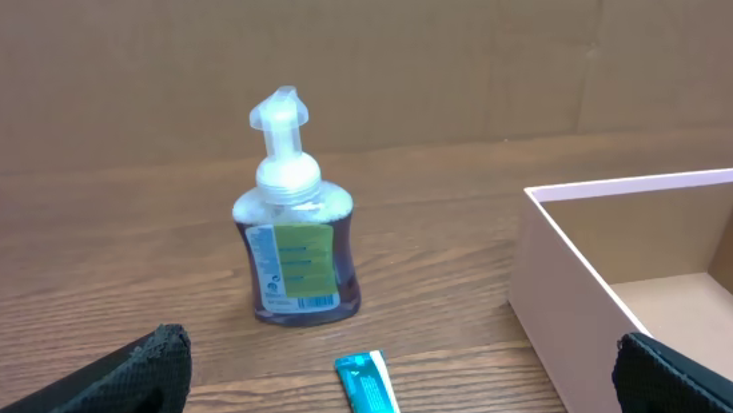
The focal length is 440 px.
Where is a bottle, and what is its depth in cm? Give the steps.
Position in the image: (293, 211)
Endpoints: (235, 220), (349, 194)
Apparent size = √((349 - 235)² + (220 - 194)²) = 117 px
Real size ≈ 7.7 cm
Distance from the camera = focal length × real size / apparent size = 440 × 7.7 / 117 = 29.0 cm
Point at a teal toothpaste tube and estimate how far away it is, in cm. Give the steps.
Position in the image: (361, 368)
Endpoints: (350, 402), (391, 388)
Apparent size = √((391 - 350)² + (402 - 388)²) = 43 px
Real size ≈ 2.7 cm
Distance from the camera = focal length × real size / apparent size = 440 × 2.7 / 43 = 27.6 cm
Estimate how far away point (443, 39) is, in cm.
56.7
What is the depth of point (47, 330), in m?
0.328
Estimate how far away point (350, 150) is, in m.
0.619
